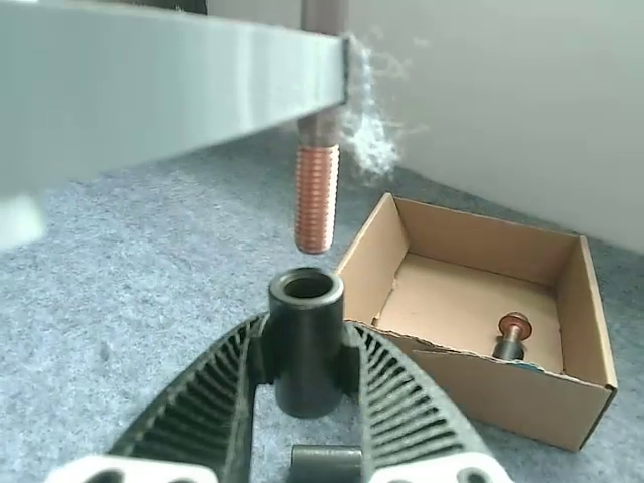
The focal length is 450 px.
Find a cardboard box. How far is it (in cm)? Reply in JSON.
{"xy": [433, 274], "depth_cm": 36.9}
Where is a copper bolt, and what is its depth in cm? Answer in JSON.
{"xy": [316, 175], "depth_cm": 10.6}
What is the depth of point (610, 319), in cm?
33.6
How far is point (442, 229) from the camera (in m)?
0.370
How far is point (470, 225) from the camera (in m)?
0.360
